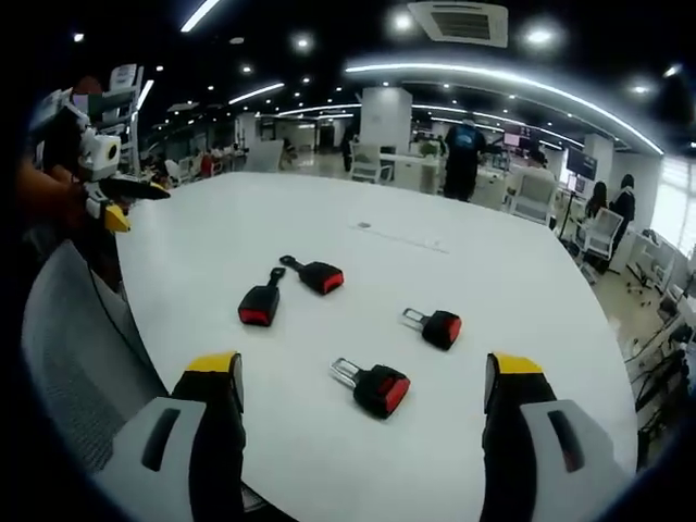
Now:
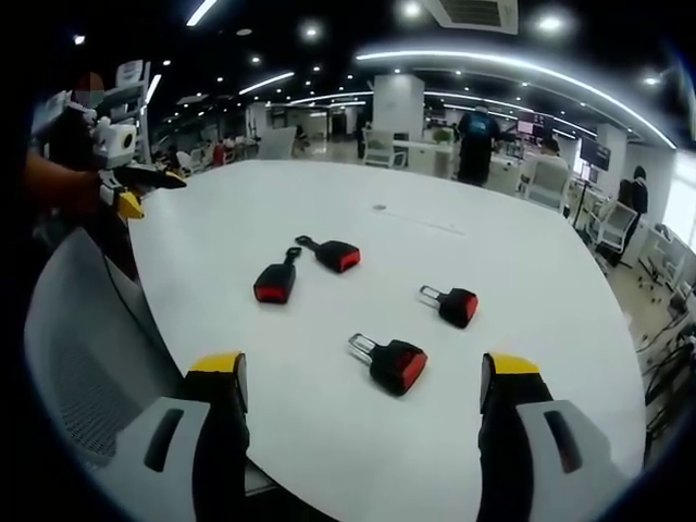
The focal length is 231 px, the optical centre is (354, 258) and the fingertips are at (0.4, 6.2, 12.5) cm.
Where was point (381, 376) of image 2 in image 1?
[365, 400]
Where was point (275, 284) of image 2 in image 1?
[259, 306]
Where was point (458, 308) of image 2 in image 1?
[441, 330]
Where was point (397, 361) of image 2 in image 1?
[380, 386]
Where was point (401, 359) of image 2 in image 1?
[384, 384]
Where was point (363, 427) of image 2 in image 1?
[348, 449]
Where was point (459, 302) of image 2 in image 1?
[442, 325]
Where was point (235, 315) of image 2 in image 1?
[219, 337]
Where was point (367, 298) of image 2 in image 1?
[350, 321]
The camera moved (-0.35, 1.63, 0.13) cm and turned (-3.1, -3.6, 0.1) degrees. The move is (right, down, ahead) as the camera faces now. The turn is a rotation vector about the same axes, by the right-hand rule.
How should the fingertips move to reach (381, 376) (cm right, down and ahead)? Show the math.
Match in image 1: (365, 400)
Lens distortion: too large to triangulate
Depth by eye ≈ 20.9 cm
Right of the camera ≈ 2.7 cm
Down from the camera ≈ 11.8 cm
From the fingertips = (right, down, depth) - fingertips = (2.7, 11.8, 20.9) - (0.4, 6.2, 12.5) = (2.3, 5.6, 8.4) cm
Between the fingers? no
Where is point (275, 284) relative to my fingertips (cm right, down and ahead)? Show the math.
Match in image 1: (259, 306)
Lens distortion: small
Corrected for the turn = (259, 306) rotated by (3.1, 3.6, -0.1) degrees = (276, 292)
Disparity in y = 292 - 284 = 8 px, too small to triangulate
Depth by eye ≈ 32.0 cm
Right of the camera ≈ -11.5 cm
Down from the camera ≈ 3.8 cm
From the fingertips = (right, down, depth) - fingertips = (-11.5, 3.8, 32.0) - (0.4, 6.2, 12.5) = (-11.9, -2.4, 19.5) cm
Between the fingers? no
